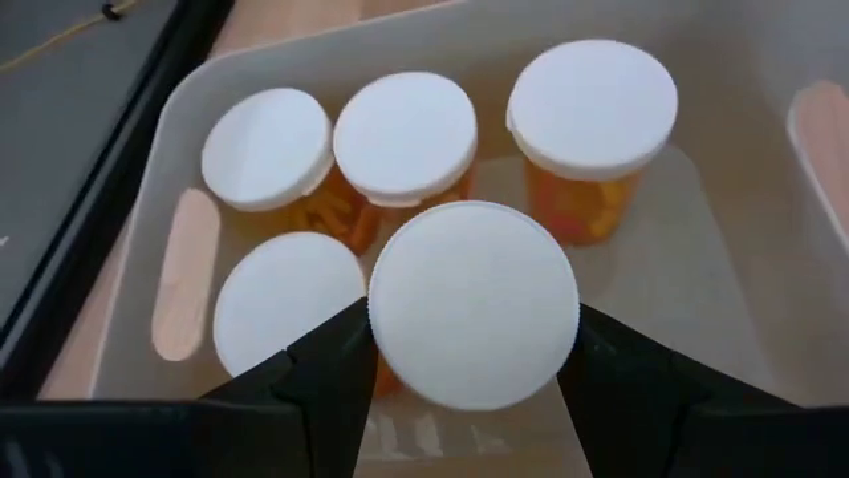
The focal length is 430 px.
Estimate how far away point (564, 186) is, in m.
0.130
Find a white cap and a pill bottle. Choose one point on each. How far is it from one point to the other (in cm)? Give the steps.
White cap: pixel (472, 290), depth ≈ 9.5 cm
Pill bottle: pixel (405, 134), depth ≈ 13.5 cm
Offset across the image ≈ 4.8 cm
Depth offset = 13.5 - 9.5 = 4.0 cm
Total distance = sqrt(offset across the image^2 + depth offset^2) = sqrt(4.8^2 + 4.0^2) = 6.2 cm
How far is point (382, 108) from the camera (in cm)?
13.9
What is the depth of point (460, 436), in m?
0.152
